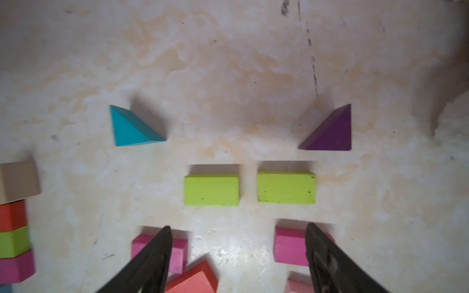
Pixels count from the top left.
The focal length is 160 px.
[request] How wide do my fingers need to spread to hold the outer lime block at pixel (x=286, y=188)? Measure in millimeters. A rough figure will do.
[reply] 31mm
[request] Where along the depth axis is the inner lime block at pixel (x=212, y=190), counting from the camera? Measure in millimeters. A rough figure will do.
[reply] 176mm
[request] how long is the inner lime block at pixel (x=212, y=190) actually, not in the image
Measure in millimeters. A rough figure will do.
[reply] 60mm
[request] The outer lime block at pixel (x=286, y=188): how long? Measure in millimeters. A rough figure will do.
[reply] 60mm
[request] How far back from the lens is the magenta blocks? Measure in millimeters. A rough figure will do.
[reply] 170mm
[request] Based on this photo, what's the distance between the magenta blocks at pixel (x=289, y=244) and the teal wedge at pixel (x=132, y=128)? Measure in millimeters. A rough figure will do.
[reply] 197mm
